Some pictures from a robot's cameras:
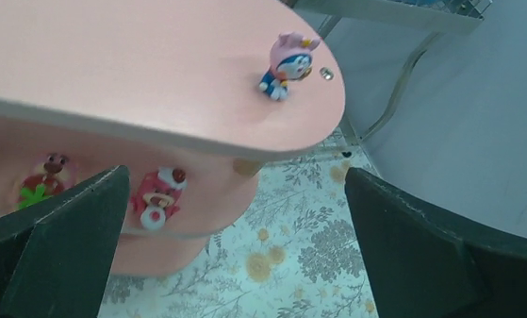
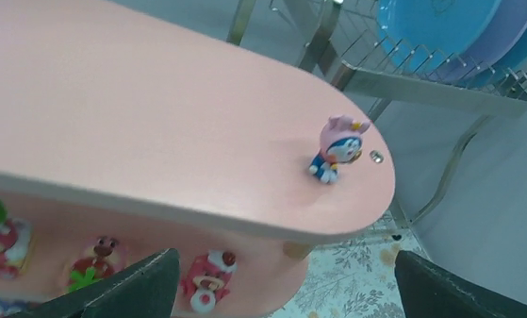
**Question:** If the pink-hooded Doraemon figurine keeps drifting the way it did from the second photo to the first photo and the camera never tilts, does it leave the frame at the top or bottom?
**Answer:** Top

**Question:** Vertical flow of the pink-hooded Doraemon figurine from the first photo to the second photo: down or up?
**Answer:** Down

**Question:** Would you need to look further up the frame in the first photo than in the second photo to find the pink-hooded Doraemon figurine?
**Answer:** Yes

